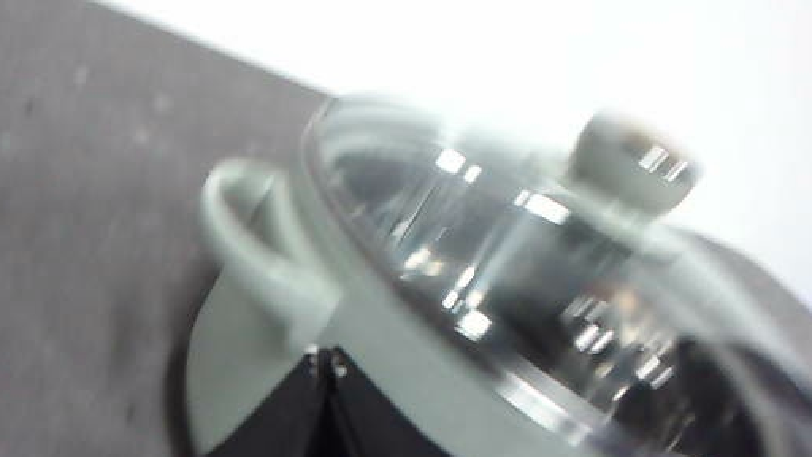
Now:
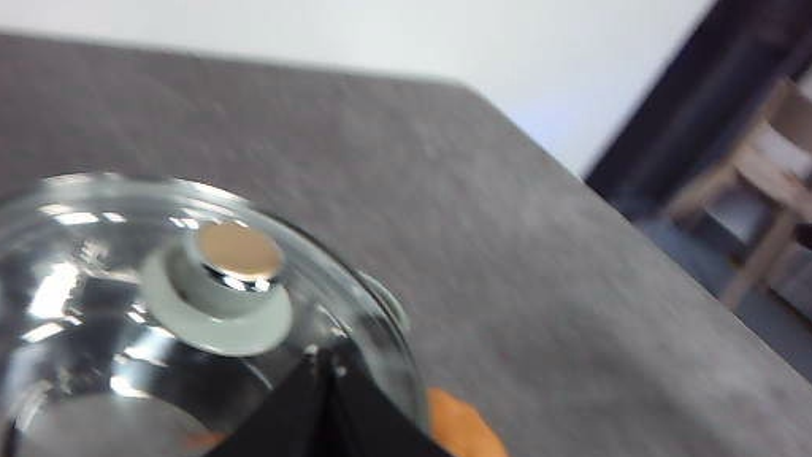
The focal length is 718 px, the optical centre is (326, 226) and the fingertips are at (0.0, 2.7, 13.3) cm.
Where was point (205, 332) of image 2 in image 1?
[603, 211]
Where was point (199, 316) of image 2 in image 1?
[600, 198]
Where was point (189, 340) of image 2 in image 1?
[583, 218]
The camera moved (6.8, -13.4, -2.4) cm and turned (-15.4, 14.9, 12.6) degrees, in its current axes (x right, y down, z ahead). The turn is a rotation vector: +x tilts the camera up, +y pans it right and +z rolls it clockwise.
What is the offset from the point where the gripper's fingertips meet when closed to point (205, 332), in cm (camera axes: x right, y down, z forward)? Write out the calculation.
Same point in image 1: (603, 211)
Lens distortion: small
With the camera's turn undone = (603, 211) rotated by (15.4, -14.9, -12.6) degrees = (382, -21)
Disparity in y = -21 - 332 = -353 px
Pixels from centre = -21 - 226 = -247 px
Depth = (focal length * move down - pixels from centre * move ahead) / disparity = (718 * (-13.4) - (-247) * (-2.4)) / (-353) = (-9621.2 - 592.8) / (-353) = -10214 / (-353) = 28.9 cm
Right of the camera = (x - centre x) * depth / focal length = (205 - 326) * 28.9 / 718 = -4.9 cm
Down from the camera = (y - centre y) * depth / focal length = (332 - 226) * 28.9 / 718 = 4.3 cm
Offset = (right, down, depth) - fingertips = (-4.9, 4.3, 28.9) - (0.0, 2.7, 13.3) = (-4.9, 1.6, 15.6) cm
Is that point where the fingertips would close? no
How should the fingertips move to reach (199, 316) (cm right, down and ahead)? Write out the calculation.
Same point in image 1: (600, 198)
Lens distortion: small
With the camera's turn undone = (600, 198) rotated by (15.4, -14.9, -12.6) degrees = (377, -34)
Disparity in y = -34 - 316 = -350 px
Pixels from centre = -34 - 226 = -260 px
Depth = (focal length * move down - pixels from centre * move ahead) / disparity = (718 * (-13.4) - (-260) * (-2.4)) / (-350) = (-9621.2 - 624) / (-350) = -10245.2 / (-350) = 29.3 cm
Right of the camera = (x - centre x) * depth / focal length = (199 - 326) * 29.3 / 718 = -5.2 cm
Down from the camera = (y - centre y) * depth / focal length = (316 - 226) * 29.3 / 718 = 3.7 cm
Offset = (right, down, depth) - fingertips = (-5.2, 3.7, 29.3) - (0.0, 2.7, 13.3) = (-5.2, 1.0, 16.0) cm
Is that point where the fingertips would close? no
